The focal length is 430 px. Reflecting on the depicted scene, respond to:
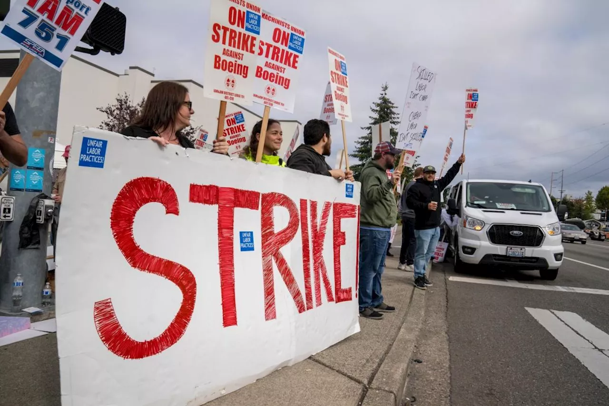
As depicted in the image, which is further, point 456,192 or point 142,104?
point 142,104

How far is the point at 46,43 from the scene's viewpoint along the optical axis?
89.5 inches

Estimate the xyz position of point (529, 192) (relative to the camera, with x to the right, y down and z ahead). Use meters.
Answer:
(4.84, -0.24, 9.35)

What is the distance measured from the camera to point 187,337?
2449 millimetres

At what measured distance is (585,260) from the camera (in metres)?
13.6

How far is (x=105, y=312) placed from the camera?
213 centimetres

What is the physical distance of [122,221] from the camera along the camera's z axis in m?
2.21

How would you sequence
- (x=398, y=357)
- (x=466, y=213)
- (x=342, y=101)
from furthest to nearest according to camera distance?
(x=466, y=213), (x=342, y=101), (x=398, y=357)

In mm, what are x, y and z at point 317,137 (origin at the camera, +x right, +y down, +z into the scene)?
(124, -618, 4125)

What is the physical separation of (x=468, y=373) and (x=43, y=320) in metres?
3.82

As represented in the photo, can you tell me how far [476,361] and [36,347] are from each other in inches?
143

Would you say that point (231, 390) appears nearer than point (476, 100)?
Yes

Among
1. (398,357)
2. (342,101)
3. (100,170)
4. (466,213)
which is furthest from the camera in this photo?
(466,213)

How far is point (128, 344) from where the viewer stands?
221cm

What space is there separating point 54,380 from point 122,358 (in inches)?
34.2

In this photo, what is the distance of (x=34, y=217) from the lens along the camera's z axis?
13.9 ft

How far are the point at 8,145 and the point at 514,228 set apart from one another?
27.0ft

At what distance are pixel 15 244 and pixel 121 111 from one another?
20.2 metres

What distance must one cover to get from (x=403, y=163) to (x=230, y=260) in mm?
3782

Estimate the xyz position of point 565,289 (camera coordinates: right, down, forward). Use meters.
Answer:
(4.63, 1.53, 7.70)

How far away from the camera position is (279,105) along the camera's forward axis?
3.45 metres

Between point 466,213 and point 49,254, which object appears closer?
point 49,254

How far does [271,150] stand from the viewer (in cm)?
421
